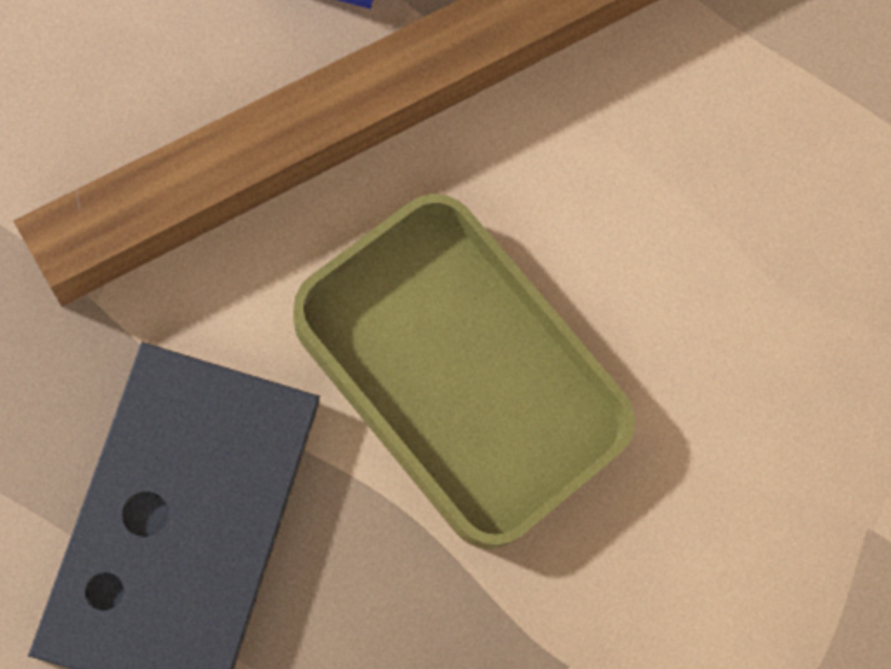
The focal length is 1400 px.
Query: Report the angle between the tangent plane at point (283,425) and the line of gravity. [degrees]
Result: approximately 90 deg
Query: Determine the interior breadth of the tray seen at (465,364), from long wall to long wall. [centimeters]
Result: approximately 4.5 cm
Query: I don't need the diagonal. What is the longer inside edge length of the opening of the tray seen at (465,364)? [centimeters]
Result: approximately 7.1 cm
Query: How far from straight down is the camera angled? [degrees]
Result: approximately 16 deg
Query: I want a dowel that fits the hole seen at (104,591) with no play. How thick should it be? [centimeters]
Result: approximately 0.8 cm
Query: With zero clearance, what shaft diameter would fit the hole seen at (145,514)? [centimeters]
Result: approximately 1.0 cm
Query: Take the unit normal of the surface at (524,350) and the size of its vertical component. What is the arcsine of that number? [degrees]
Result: approximately 90 deg
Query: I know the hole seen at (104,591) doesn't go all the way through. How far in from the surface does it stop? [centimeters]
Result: approximately 0.4 cm
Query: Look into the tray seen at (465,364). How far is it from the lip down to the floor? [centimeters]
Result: approximately 0.8 cm
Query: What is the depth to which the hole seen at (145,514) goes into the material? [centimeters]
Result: approximately 0.4 cm
